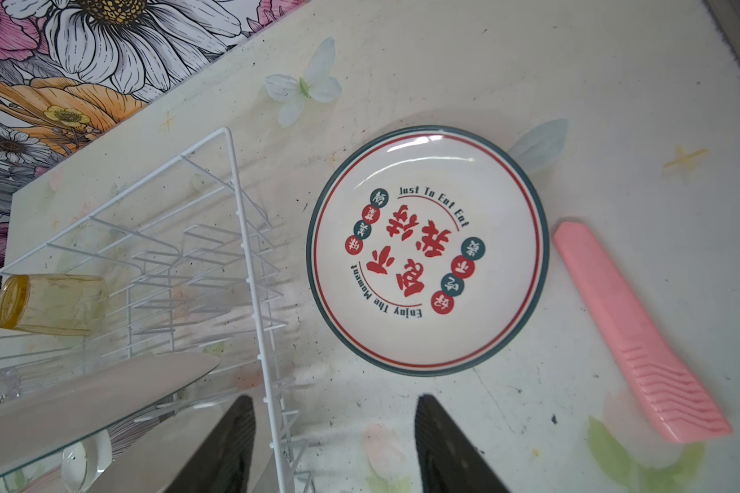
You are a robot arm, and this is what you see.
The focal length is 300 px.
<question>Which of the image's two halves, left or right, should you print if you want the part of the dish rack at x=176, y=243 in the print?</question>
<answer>left</answer>
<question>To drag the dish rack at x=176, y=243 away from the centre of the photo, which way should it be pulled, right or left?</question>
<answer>left</answer>
